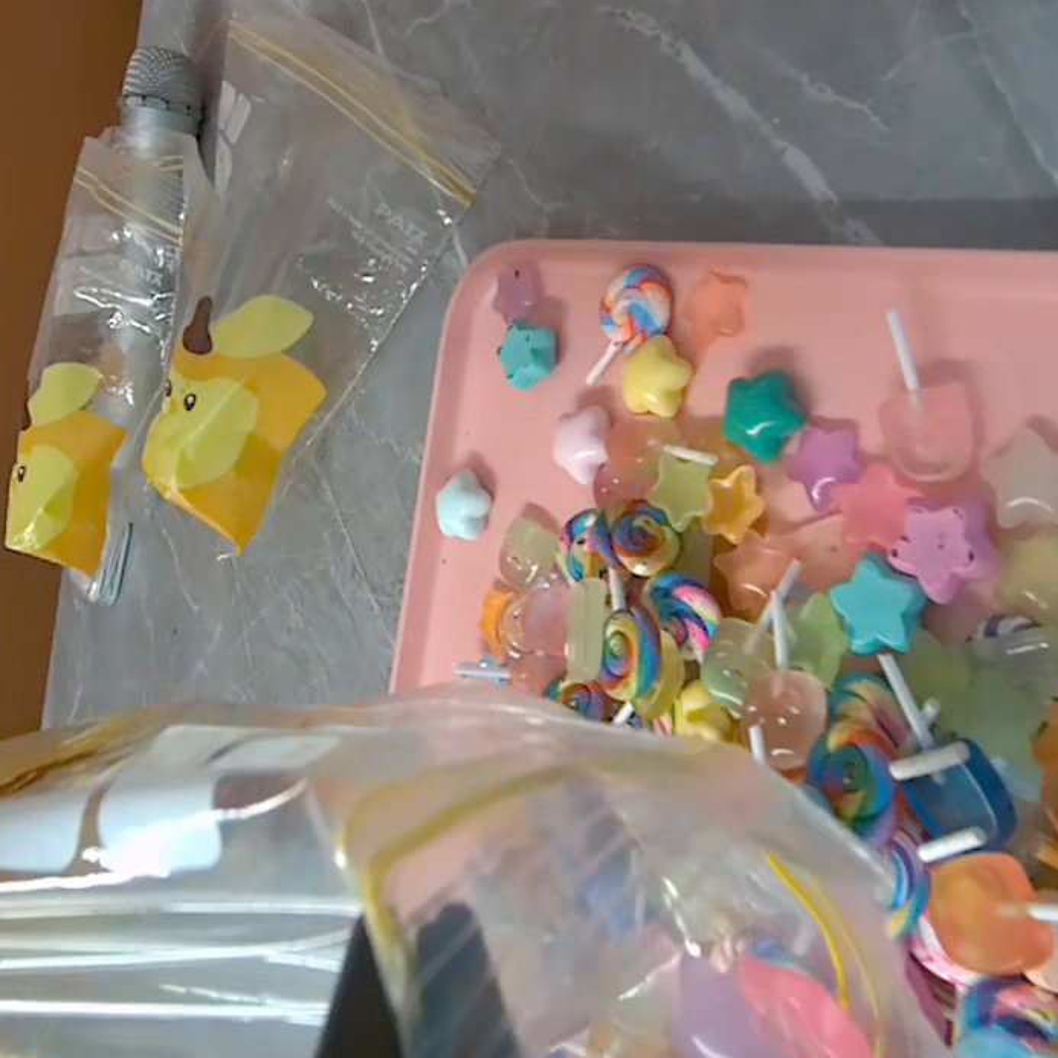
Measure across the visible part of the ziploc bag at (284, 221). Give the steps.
Real span ≈ 19.5 cm
Endpoints: (142, 463), (380, 61)
Span in pixels = √((380 - 142)² + (463 - 61)²) = 467 px
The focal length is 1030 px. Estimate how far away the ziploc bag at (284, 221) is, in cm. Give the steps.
Depth = focal length · real span / span in pixels = 1030 · 19.5 / 467 = 43.0 cm
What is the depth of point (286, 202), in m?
0.44
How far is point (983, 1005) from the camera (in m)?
0.21
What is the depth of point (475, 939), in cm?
8.8
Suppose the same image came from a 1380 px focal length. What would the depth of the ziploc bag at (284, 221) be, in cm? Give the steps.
Depth = focal length · real span / span in pixels = 1380 · 19.5 / 467 = 57.6 cm
